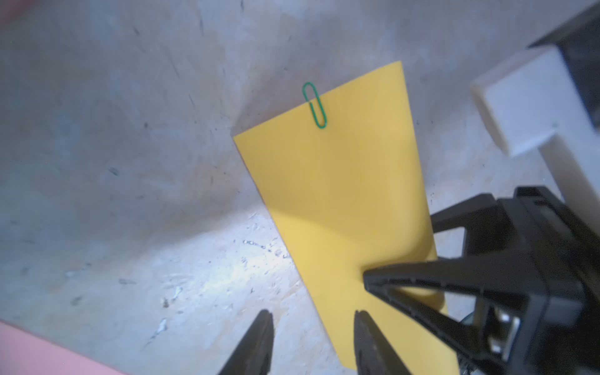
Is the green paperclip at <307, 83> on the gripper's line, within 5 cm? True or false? false
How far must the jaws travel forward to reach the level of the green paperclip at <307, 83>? about 3.4 in
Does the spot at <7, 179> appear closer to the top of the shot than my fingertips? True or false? true
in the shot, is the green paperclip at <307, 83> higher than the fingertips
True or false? true
